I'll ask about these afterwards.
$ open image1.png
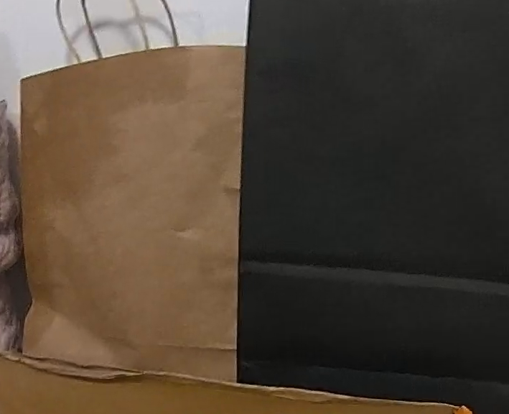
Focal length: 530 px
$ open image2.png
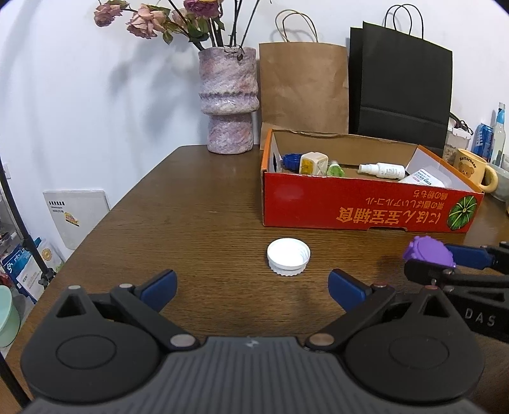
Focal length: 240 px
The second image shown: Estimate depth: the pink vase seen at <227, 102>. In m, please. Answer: 0.444
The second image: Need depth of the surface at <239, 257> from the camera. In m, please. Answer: 0.241
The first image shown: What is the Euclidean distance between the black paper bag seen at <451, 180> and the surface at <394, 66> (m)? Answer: 0.072
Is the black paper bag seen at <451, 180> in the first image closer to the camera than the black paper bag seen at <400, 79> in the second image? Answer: yes
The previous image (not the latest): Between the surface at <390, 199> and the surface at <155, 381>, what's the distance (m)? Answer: 0.170
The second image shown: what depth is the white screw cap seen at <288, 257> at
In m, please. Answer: 0.218
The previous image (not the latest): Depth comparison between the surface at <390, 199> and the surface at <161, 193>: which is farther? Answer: surface at <161, 193>
